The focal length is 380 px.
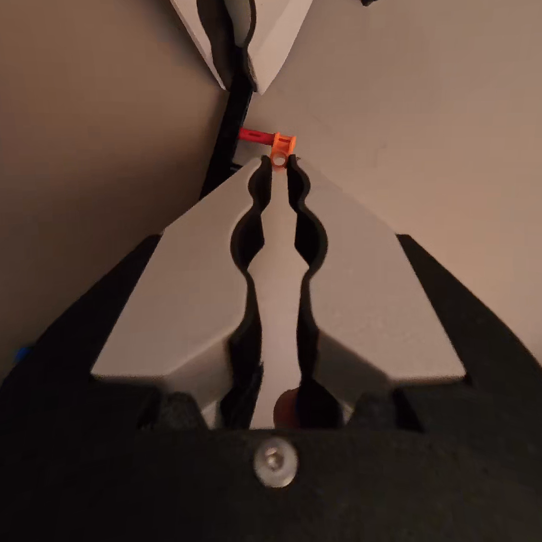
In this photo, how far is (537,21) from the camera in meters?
0.181

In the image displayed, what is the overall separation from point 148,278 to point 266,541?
0.052 meters

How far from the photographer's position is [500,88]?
18.6cm

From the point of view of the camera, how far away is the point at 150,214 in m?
0.157

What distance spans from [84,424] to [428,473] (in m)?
0.049

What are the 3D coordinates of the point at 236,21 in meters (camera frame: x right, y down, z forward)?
(-0.015, -0.104, 0.141)

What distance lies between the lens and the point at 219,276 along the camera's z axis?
0.084 meters

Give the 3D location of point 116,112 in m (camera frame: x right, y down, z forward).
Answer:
(-0.061, -0.063, 0.142)

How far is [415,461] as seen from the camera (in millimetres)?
55

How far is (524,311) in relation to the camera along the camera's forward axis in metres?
0.230

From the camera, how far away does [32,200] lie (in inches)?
5.65

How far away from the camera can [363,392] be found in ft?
0.237

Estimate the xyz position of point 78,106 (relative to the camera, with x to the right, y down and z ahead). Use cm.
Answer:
(-7.3, -6.4, 13.7)

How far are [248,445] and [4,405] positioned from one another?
0.039 meters

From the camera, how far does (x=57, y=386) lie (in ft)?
0.221
